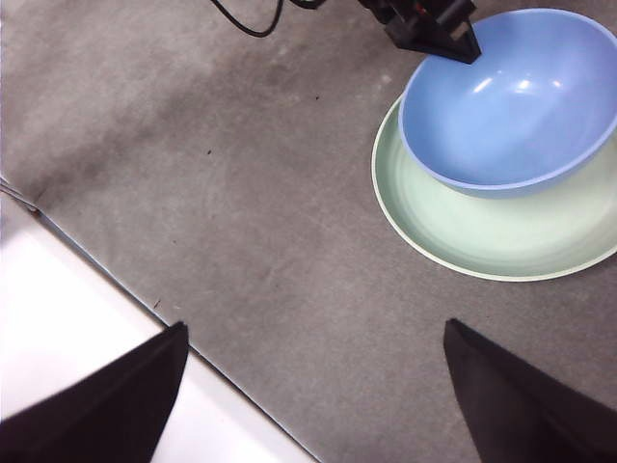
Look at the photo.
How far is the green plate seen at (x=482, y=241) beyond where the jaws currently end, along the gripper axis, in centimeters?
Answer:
approx. 19.5 centimeters
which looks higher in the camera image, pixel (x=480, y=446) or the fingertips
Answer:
the fingertips
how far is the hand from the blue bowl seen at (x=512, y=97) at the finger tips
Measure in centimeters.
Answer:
approx. 29.2 centimeters
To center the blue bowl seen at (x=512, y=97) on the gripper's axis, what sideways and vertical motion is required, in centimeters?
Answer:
15.1 centimeters to the right; 4.5 centimeters up
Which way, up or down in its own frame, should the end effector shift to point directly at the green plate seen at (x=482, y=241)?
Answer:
down
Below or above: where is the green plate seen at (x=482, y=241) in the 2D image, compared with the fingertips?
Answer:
above
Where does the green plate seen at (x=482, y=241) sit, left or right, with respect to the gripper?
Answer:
right
